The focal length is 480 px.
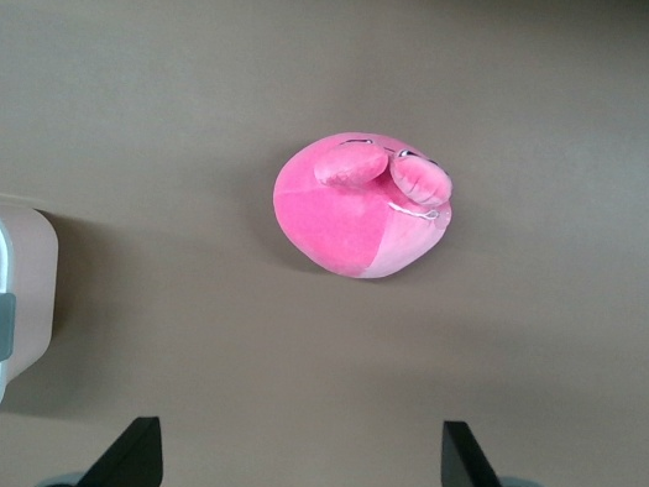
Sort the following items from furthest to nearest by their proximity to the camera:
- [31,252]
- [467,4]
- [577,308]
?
[577,308]
[467,4]
[31,252]

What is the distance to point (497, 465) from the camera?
609 mm

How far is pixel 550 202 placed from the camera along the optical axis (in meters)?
0.577

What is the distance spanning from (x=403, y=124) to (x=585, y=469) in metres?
0.510

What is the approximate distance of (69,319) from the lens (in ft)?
1.928

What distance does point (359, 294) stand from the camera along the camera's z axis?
0.587 metres

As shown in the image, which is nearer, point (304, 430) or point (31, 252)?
point (31, 252)

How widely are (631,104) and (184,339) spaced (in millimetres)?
613

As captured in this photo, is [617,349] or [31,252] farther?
[617,349]

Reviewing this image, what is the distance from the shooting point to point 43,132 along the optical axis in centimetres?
56.5

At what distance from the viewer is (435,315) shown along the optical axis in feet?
1.936

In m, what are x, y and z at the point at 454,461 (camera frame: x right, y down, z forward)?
(0.037, 0.062, 0.133)

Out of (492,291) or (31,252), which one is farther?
(492,291)

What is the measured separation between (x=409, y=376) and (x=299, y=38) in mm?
428

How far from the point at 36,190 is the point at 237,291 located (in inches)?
10.37

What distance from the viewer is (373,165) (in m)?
0.388

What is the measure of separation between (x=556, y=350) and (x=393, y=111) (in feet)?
1.192

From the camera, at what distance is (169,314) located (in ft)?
1.929

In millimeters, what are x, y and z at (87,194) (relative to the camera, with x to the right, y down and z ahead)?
(-280, -57, 572)

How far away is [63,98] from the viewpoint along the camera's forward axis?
56.1 cm

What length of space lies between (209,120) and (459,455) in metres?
0.511

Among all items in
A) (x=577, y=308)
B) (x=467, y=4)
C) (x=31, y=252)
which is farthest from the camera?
(x=577, y=308)

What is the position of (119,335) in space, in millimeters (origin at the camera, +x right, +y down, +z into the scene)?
(-252, 114, 590)
